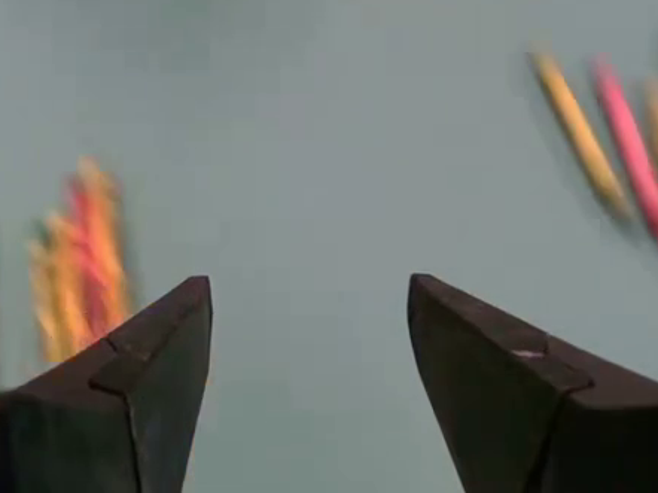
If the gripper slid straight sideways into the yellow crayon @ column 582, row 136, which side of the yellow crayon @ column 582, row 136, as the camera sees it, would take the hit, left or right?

left

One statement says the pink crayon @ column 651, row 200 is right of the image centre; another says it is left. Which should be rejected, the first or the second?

the second

